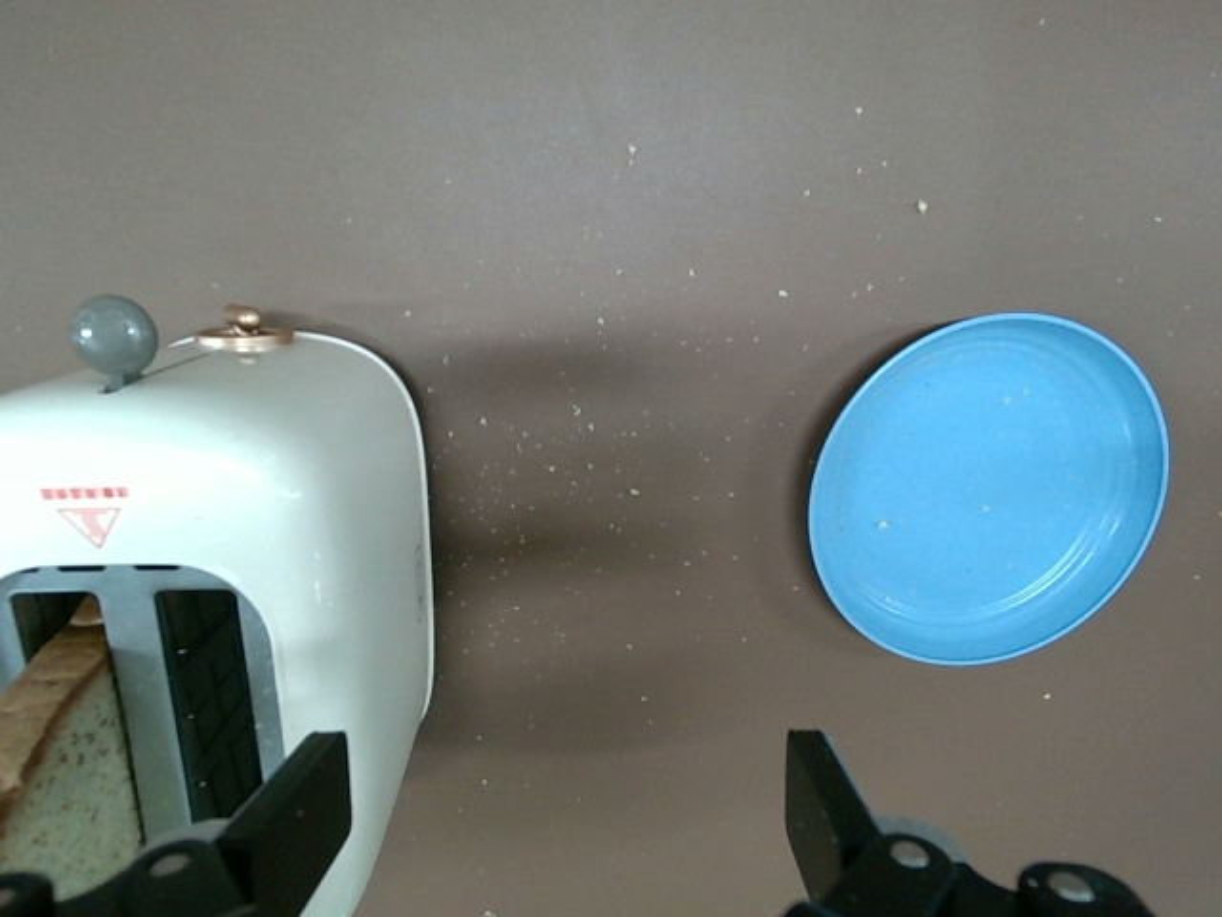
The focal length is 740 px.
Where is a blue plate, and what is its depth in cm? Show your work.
Pixel: (990, 488)
Edge pixels: (861, 630), (1116, 347)
Size in pixels = sqrt((1116 - 861)^2 + (630 - 347)^2) = 381 px
Physical size: about 19.6 cm
Depth = focal length * physical size / size in pixels = 740 * 19.6 / 381 = 38.1 cm
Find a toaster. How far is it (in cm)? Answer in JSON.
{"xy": [226, 488], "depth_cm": 21.7}
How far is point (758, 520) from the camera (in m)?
0.408
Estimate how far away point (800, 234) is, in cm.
36.7
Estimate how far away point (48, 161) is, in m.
0.330
